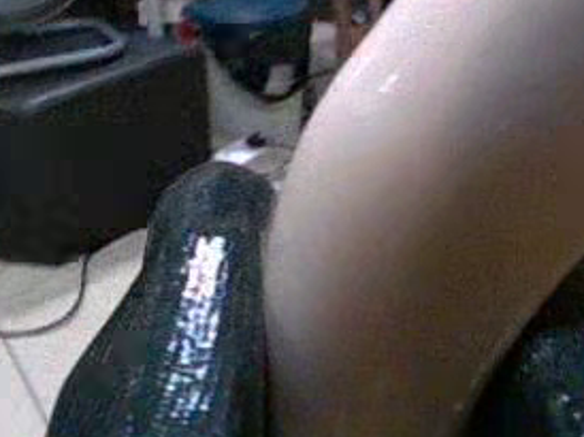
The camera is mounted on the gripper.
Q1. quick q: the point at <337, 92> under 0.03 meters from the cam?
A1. no

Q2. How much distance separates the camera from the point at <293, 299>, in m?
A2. ~0.068 meters

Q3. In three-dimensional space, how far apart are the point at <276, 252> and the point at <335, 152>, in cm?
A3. ~1.0 centimeters

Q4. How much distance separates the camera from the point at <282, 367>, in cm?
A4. ~7.0 centimeters

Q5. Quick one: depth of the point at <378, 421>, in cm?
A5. ~6.9 centimeters

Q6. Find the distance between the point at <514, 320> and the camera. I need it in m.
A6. ~0.066 meters

